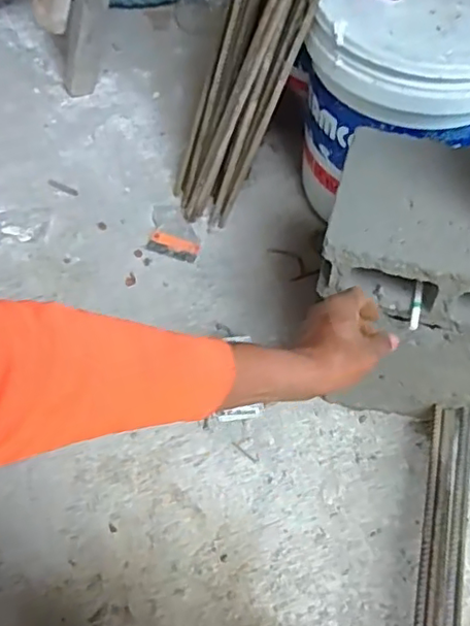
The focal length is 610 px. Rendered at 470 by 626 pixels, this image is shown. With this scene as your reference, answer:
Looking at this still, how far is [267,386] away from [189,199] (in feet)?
1.862

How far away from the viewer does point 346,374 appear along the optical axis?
52.9cm

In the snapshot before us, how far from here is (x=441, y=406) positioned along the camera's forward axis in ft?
2.577

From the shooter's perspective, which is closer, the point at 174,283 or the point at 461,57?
the point at 461,57

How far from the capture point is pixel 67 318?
0.376 meters

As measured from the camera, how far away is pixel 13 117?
46.31 inches

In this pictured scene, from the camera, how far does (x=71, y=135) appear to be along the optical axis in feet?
3.804

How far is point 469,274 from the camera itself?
610 millimetres

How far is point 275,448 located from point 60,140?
2.318 ft

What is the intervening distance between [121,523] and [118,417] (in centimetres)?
39.2

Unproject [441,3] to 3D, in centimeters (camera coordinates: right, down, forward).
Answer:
(26.5, -39.0, 81.2)

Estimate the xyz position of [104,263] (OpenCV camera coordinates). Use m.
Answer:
(-0.206, -0.073, 0.982)

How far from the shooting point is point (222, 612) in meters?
0.699

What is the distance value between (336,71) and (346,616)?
0.669 metres

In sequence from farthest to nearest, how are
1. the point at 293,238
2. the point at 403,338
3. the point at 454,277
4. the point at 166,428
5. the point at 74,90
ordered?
the point at 74,90, the point at 293,238, the point at 166,428, the point at 403,338, the point at 454,277

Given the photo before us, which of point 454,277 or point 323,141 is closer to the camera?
point 454,277

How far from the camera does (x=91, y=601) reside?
2.297 ft

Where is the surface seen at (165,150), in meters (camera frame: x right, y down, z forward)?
(-0.123, -0.284, 1.120)

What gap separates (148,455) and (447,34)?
648 mm

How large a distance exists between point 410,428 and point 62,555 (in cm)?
48.8

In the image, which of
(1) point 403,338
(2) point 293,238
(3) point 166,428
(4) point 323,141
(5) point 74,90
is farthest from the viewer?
(5) point 74,90

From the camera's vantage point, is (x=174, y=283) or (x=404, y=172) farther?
(x=174, y=283)

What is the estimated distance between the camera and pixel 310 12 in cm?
78.6
